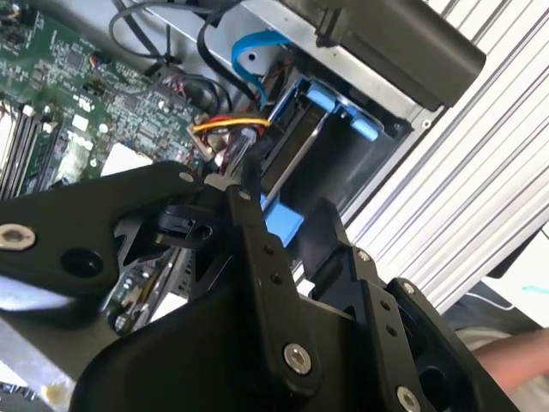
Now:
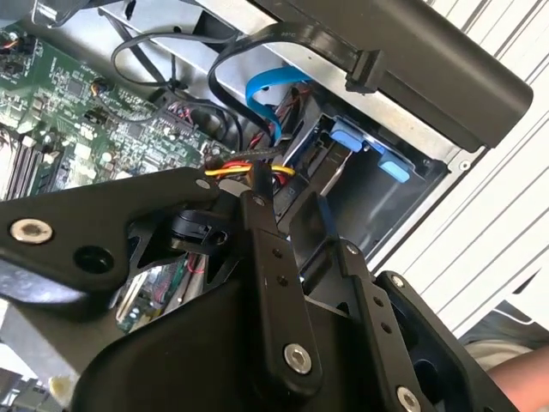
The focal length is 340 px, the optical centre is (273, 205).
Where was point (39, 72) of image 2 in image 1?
[40, 44]
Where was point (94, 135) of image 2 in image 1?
[92, 107]
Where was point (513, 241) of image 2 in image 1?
[490, 221]
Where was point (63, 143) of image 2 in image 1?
[61, 114]
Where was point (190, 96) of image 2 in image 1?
[183, 72]
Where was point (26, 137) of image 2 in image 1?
[26, 106]
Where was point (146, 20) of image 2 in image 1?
out of view
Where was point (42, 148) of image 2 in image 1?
[41, 117]
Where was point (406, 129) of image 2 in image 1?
[373, 87]
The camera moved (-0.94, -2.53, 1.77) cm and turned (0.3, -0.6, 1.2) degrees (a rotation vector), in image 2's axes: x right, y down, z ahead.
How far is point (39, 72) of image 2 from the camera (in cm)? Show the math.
Same point in image 1: (40, 44)
Lens distortion: small
Without the rotation = (40, 44) rotated by (-0.3, 0.6, -1.2) degrees = (42, 52)
Disparity in y = 52 − 72 = -20 px
Pixels from centre = 52 − 205 = -153 px
Depth = (focal length × move down − pixels from centre × move ahead) ÷ disparity = (340 × (-2.53) − (-153) × 1.77) ÷ (-20) = (-860.2 − (-270.81)) ÷ (-20) = -589.39 ÷ (-20) = 29.5 cm
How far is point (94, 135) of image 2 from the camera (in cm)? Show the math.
Same point in image 1: (92, 107)
Lens distortion: small
Without the rotation = (92, 107) rotated by (-0.3, 0.6, -1.2) degrees = (95, 113)
Disparity in y = 113 − 135 = -22 px
Pixels from centre = 113 − 205 = -92 px
Depth = (focal length × move down − pixels from centre × move ahead) ÷ disparity = (340 × (-2.53) − (-92) × 1.77) ÷ (-22) = (-860.2 − (-162.84)) ÷ (-22) = -697.36 ÷ (-22) = 31.7 cm
